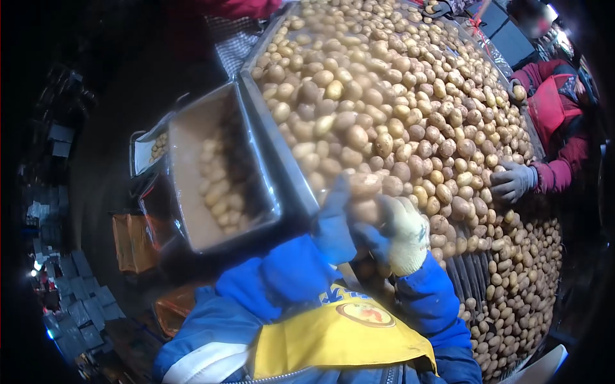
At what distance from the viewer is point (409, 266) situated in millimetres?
254

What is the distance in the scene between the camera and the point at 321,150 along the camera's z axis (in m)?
0.435

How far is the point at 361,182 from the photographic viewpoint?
281 millimetres

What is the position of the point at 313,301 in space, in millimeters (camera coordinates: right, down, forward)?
(-3, 175, 278)

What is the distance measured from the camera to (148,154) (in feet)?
2.086

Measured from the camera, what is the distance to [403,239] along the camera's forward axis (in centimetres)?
25.3

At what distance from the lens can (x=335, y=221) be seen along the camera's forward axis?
27.9 cm

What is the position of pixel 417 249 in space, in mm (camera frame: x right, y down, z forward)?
(152, 87, 255)

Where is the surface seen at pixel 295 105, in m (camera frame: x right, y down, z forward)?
(-0.047, -0.207, 0.443)

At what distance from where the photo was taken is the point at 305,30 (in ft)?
1.709

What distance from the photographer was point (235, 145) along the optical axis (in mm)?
648

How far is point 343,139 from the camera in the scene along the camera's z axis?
0.421 metres
